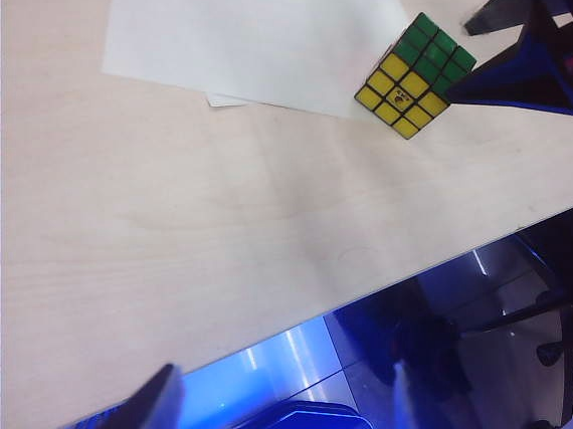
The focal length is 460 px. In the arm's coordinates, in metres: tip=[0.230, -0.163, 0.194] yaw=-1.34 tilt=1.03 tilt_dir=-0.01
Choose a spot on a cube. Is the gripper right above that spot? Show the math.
Cube: at (415, 89)
Going straight down, the gripper lands at: (182, 401)
Offset right in the image ≈ 0.122 m
Offset up in the image ≈ 0.207 m
Image right, in the arm's axes = (cos(yaw), sin(yaw)) = (cos(-1.34), sin(-1.34)) = (0.229, -0.973)
Image up, in the arm's axes = (-sin(yaw), cos(yaw)) = (0.973, 0.229)
Move = offset right × image right + offset up × image up = 0.122 × (0.229, -0.973) + 0.207 × (0.973, 0.229) = (0.229, -0.071) m
Goal = tip + move = (0.230, -0.163) + (0.229, -0.071) = (0.459, -0.234) m
Distance to move = √(0.229² + (-0.071)²) = 0.240 m
Lined up (within 0.02 m)? 0.240 ≥ 0.02, so no
